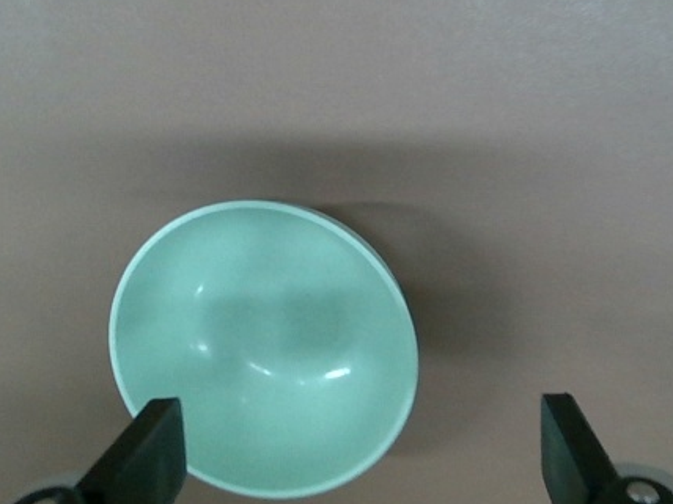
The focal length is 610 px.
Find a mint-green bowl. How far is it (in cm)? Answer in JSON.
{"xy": [255, 313], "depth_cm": 30.7}
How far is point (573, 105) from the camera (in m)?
0.274
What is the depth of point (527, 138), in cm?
27.9
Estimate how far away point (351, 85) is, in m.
0.283
